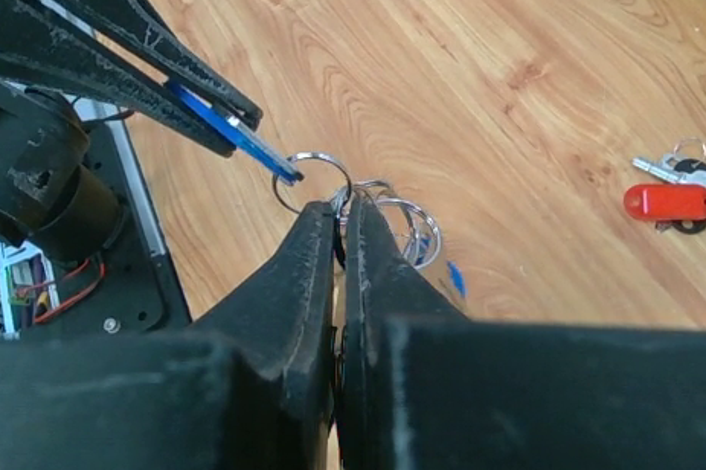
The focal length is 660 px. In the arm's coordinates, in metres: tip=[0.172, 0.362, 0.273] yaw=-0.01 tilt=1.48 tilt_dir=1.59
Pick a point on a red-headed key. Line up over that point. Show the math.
Red-headed key: at (653, 202)
Where the gripper would land: (454, 433)
Error right in the picture ≈ 0.130 m
Error up in the picture ≈ 0.119 m
Picture right, in the arm's axes = (cos(yaw), sin(yaw)) = (cos(-0.01), sin(-0.01)) = (1.000, -0.010)
Picture up, in the arm's axes = (-sin(yaw), cos(yaw)) = (0.010, 1.000)
Move = error right × picture right + error up × picture up = 0.130 × (1.000, -0.010) + 0.119 × (0.010, 1.000) = (0.131, 0.118) m
New position = tip + move = (0.172, 0.362) + (0.131, 0.118) = (0.303, 0.480) m
Length of the move = √(0.131² + 0.118²) = 0.176 m
Lined up before moving (within 0.02 m)? 0.176 ≥ 0.02, so no
